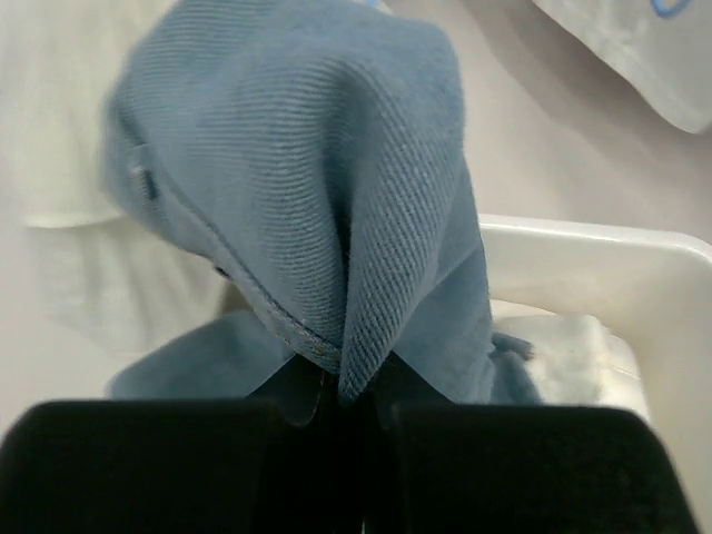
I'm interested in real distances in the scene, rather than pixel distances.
What's the straight distance from the spot at pixel (x=525, y=36) over to the spot at pixel (x=516, y=186)? Answer: roughly 9.9 in
Give the depth of the spot at pixel (x=244, y=164) relative to the camera. Answer: roughly 3.4 in
Estimate, in the real 3D scene, the distance from the spot at pixel (x=563, y=117) to the spot at pixel (x=244, y=164). Answer: roughly 22.0 in
Tell me how much more distant the spot at pixel (x=516, y=186) is than the spot at pixel (x=337, y=30). Answer: roughly 16.3 in
Which of these two is further from the camera: the spot at pixel (x=586, y=167), the spot at pixel (x=525, y=36)? Answer: the spot at pixel (x=525, y=36)
I'm checking: the spot at pixel (x=337, y=289) further than 7 in from the camera? Answer: no
How far does the spot at pixel (x=563, y=117) lie from the point of view of this shot? Answer: roughly 21.2 in
